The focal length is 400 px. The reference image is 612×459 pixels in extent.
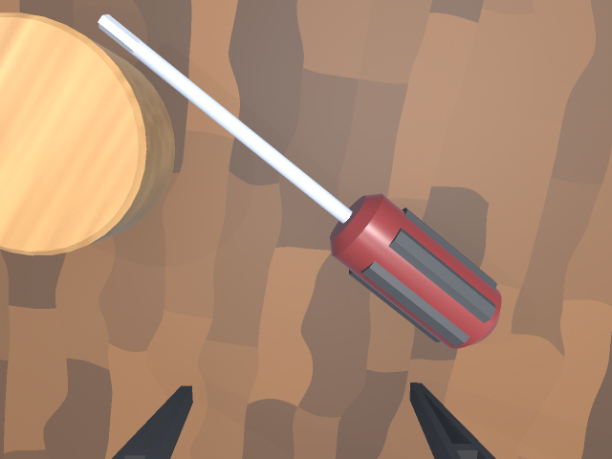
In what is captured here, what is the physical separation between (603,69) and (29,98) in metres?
0.14

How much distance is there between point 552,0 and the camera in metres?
0.10

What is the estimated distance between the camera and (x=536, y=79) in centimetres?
10.7

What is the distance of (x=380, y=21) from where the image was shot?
10.4 centimetres

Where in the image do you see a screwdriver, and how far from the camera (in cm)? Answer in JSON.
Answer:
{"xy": [367, 232], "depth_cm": 9.2}

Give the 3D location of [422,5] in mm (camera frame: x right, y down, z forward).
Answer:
(30, -59, 104)

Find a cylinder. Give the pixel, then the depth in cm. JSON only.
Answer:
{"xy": [75, 140], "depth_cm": 8.6}

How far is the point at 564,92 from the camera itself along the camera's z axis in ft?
0.35

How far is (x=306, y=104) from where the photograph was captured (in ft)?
0.35

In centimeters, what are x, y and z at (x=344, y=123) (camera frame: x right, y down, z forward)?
(1.1, -2.9, 10.9)

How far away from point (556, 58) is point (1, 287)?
0.17m

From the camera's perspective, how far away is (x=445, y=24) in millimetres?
105

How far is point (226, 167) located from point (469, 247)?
2.89 inches

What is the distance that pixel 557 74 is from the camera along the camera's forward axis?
107 millimetres

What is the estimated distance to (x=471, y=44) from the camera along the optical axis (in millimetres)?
106

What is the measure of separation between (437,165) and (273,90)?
5.0 centimetres
